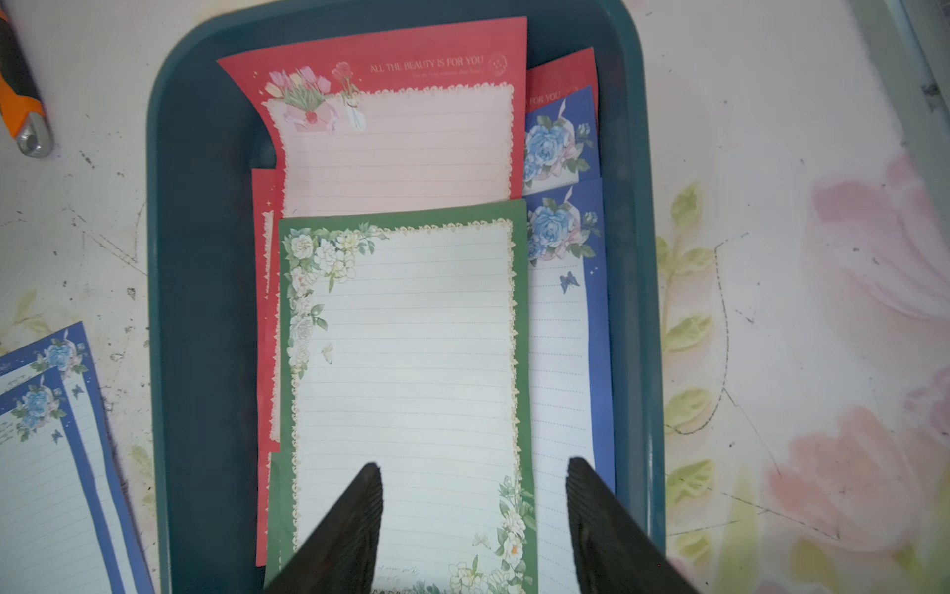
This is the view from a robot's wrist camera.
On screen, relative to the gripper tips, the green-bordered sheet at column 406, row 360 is higher.
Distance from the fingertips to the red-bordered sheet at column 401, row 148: 18.3 cm.
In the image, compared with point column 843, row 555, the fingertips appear higher.
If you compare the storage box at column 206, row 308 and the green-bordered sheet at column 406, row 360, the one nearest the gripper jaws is the green-bordered sheet.
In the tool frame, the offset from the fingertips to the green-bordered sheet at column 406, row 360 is 4.3 cm to the left, 4.6 cm down and 11.1 cm forward.
